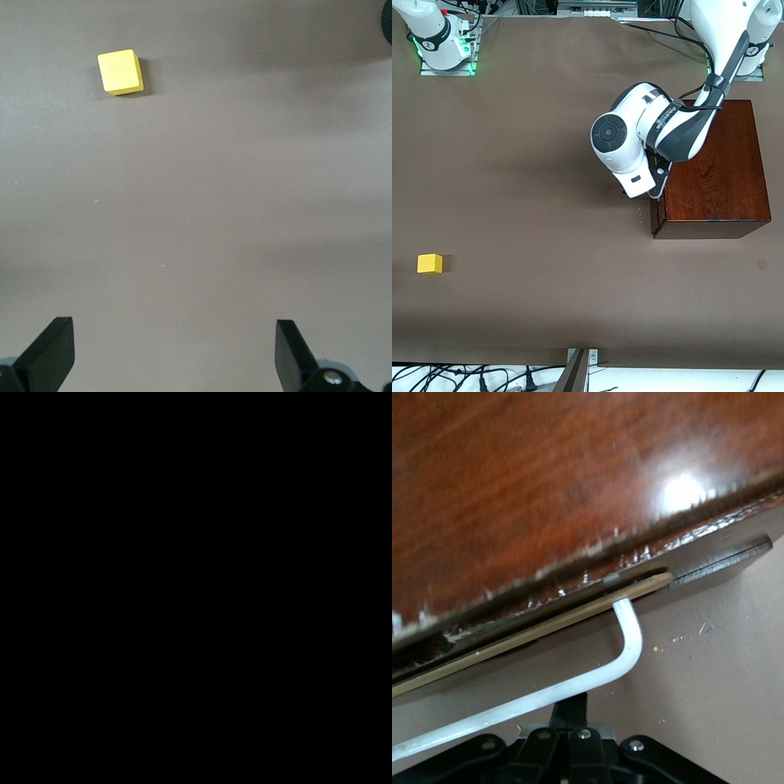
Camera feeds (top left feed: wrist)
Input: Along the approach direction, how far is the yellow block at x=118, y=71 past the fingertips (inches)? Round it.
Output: It's 13 in.
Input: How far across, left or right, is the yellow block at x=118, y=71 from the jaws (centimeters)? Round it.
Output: I'd say 10 cm to the left.
